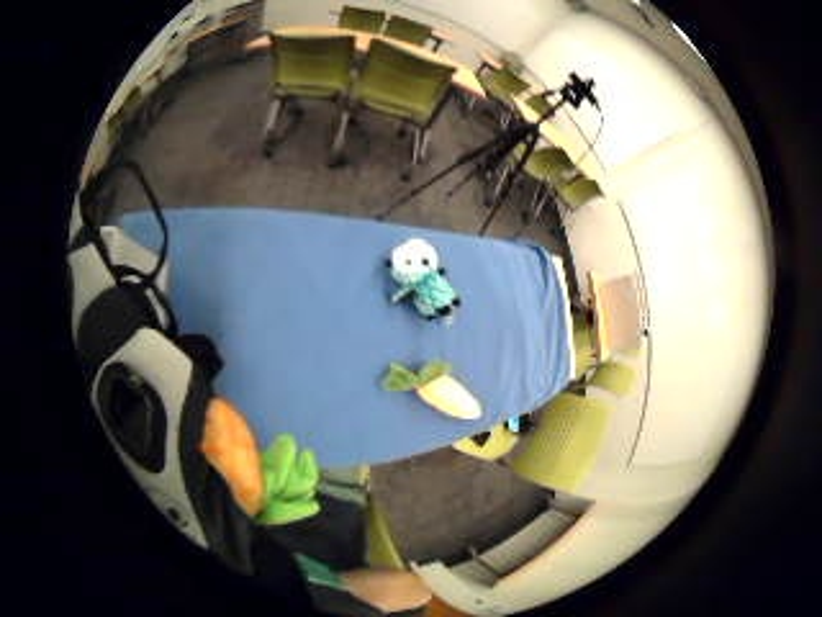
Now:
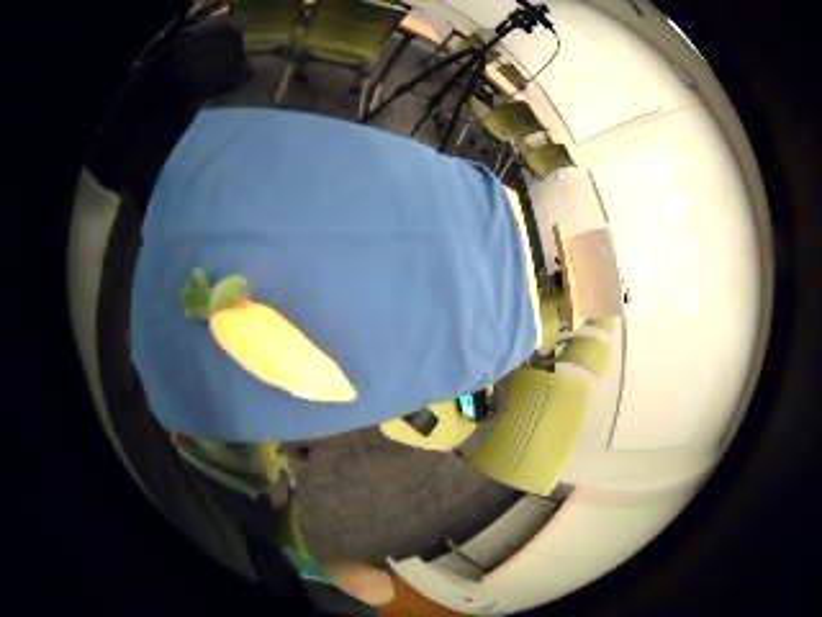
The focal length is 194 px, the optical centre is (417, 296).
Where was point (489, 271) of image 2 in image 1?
[542, 333]
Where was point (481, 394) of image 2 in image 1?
[525, 415]
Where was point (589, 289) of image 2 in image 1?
[614, 327]
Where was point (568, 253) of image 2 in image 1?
[599, 295]
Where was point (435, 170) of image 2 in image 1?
[512, 265]
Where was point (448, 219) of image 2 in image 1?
[520, 303]
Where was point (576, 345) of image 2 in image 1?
[603, 371]
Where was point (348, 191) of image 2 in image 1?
[470, 297]
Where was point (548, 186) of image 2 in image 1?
[580, 216]
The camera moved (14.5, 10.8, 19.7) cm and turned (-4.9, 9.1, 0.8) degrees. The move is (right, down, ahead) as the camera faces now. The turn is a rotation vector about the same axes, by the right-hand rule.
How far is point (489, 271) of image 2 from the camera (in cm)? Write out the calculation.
Match in image 1: (542, 333)
Lens distortion: too large to triangulate
Depth: about 37.0 cm
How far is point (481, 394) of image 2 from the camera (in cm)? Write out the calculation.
Match in image 1: (525, 415)
Lens distortion: too large to triangulate
Depth: about 67.6 cm
